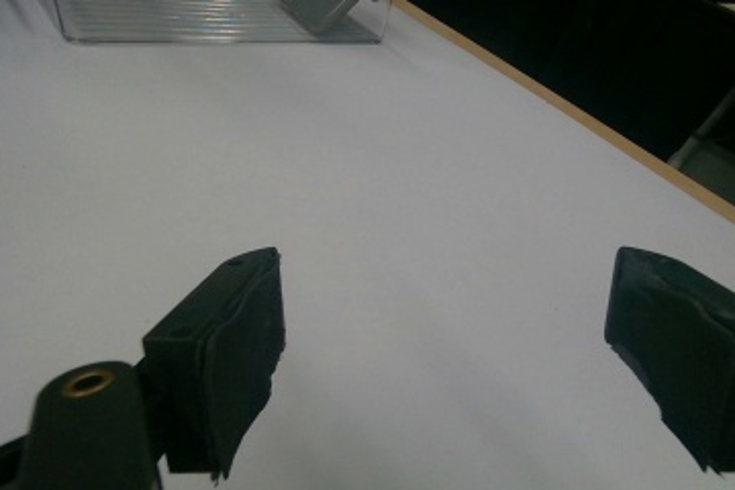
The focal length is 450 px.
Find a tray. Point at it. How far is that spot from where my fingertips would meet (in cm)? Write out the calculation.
Where the fingertips would meet: at (440, 270), depth ≈ 11.2 cm
Tray: at (209, 21), depth ≈ 33.9 cm
Ahead = object depth - fingertip depth = 33.9 - 11.2 = 22.7 cm
Right of the fingertips ≈ -16.0 cm
Down from the fingertips ≈ -17.8 cm
Total distance = √(ahead² + right² + down²) = √(22.7² + (-16.0)² + (-17.8)²) = 33.0 cm
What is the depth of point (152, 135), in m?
0.229
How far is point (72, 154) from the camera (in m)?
0.203
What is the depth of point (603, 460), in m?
0.170
